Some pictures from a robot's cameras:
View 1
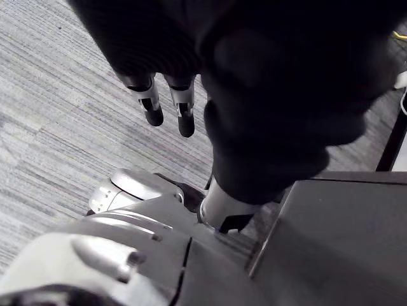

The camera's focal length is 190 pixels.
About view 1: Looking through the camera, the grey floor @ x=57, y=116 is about 0.498 m away.
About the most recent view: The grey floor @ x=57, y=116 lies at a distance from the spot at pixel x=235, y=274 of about 0.582 m.
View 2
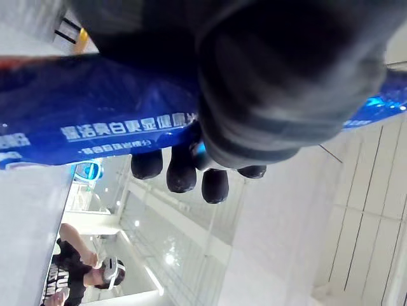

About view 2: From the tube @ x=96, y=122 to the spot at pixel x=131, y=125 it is 0.012 m.
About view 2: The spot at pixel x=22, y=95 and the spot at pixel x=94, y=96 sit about 0.022 m from each other.
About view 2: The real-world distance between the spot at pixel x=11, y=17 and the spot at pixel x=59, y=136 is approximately 0.413 m.
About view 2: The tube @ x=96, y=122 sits 0.074 m from the camera.
